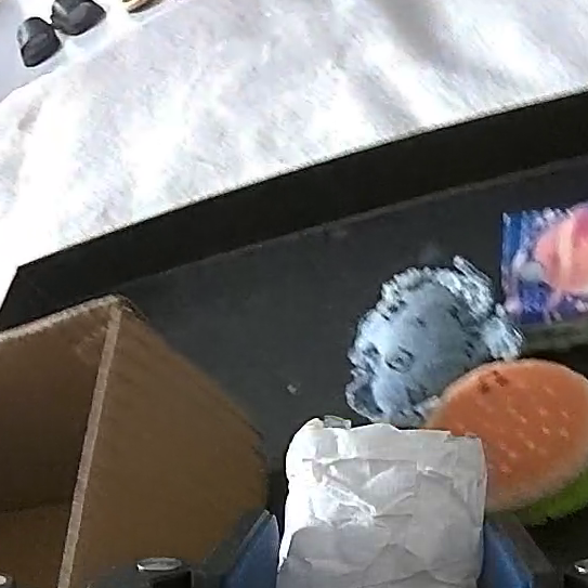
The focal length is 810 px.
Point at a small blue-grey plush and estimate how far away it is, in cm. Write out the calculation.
Pixel: (423, 348)
Opposite edges: (344, 392), (494, 290)
Apparent span = sqrt((494 - 344)^2 + (392 - 290)^2) = 181 px
Real span: about 5.9 cm
Depth = focal length * real span / apparent span = 810 * 5.9 / 181 = 26.4 cm
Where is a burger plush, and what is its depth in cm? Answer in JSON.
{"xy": [522, 444], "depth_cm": 21.2}
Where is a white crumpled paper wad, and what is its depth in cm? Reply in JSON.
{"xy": [382, 531], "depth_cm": 12.4}
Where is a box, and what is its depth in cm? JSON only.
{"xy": [141, 444], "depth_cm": 19.5}
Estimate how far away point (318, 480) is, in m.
0.130
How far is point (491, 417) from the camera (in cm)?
21.9
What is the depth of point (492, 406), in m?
0.222
